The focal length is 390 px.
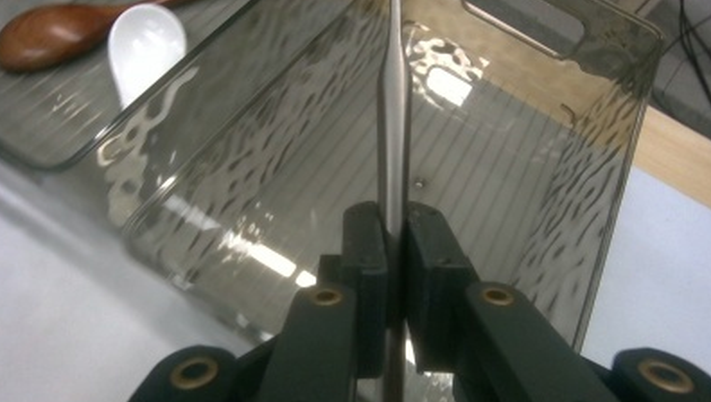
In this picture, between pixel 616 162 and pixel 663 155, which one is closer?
pixel 616 162

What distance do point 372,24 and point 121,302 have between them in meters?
0.205

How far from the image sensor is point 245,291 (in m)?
0.199

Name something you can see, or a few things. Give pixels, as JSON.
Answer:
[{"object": "slim metal utensil", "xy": [394, 126]}]

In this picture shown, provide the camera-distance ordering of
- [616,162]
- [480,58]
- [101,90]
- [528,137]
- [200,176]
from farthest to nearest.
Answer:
[480,58] > [528,137] > [101,90] > [200,176] > [616,162]

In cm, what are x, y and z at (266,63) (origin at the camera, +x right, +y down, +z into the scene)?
(-5.0, -7.8, 22.2)

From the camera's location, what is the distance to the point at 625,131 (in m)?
0.198

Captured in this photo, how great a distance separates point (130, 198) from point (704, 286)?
337mm

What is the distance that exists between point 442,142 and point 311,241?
4.35 inches

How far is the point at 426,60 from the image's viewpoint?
0.288m

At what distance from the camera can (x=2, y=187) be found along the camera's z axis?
7.99 inches

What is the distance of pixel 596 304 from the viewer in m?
0.231

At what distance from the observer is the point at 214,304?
191 millimetres

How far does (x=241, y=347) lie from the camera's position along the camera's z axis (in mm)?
188

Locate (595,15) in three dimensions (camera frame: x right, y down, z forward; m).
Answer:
(0.147, -0.114, 0.239)

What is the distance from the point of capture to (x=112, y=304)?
0.188 meters

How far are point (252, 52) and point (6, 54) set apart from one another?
5.82 inches

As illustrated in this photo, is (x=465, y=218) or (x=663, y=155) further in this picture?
(x=663, y=155)
